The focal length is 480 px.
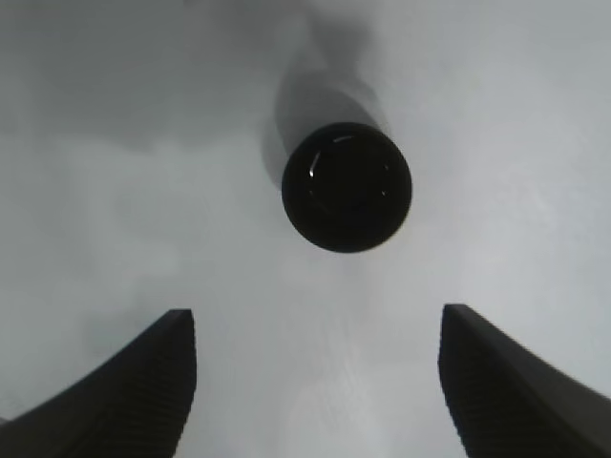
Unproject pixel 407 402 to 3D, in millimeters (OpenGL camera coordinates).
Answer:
(53, -99, -252)

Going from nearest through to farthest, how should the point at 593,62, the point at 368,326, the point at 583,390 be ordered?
the point at 583,390
the point at 593,62
the point at 368,326

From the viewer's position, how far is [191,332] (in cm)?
11.6

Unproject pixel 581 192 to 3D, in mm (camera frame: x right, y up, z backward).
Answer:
(121, 9, -212)

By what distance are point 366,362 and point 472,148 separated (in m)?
0.119

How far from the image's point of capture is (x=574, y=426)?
67mm

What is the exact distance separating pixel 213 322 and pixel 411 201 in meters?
0.117

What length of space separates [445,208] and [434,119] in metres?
0.041

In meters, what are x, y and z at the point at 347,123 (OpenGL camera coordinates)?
(0.017, 0.037, -0.197)

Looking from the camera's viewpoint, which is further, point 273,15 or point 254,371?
point 254,371

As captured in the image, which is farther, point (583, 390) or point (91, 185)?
point (91, 185)

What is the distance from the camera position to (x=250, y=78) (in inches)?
8.15

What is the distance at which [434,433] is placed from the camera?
0.841 feet

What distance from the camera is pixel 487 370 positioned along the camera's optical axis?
0.093 m

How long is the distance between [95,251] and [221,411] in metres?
0.109

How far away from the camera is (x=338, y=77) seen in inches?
8.05

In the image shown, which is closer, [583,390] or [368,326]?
[583,390]

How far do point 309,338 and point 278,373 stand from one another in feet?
0.090

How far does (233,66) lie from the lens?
0.206 metres

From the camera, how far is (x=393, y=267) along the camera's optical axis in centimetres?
22.9

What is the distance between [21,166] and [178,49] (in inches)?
3.74

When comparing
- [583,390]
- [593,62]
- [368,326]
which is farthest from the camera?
[368,326]

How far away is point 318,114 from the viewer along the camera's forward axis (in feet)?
0.688
